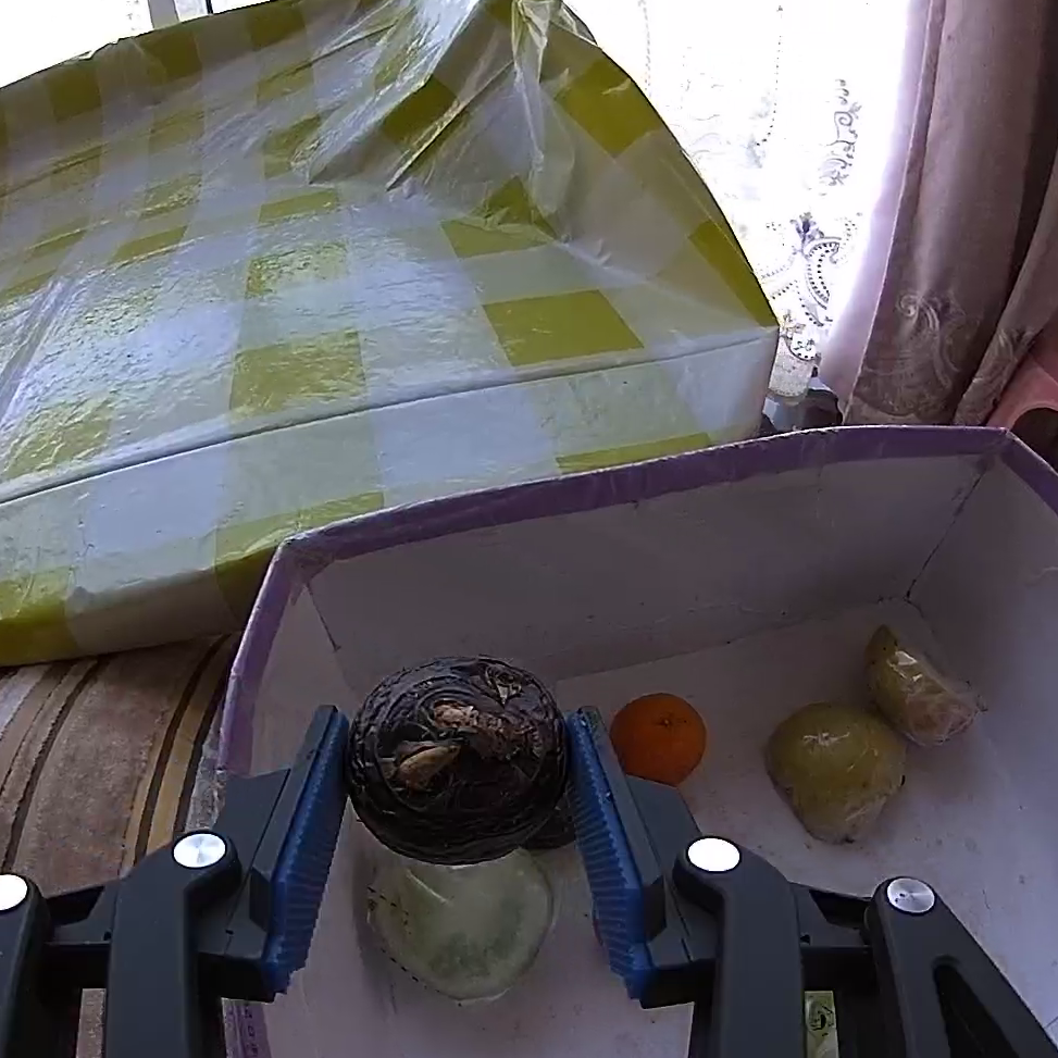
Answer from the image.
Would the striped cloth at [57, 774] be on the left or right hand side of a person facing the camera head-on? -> Right
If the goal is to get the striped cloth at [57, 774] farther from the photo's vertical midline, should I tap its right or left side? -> Right
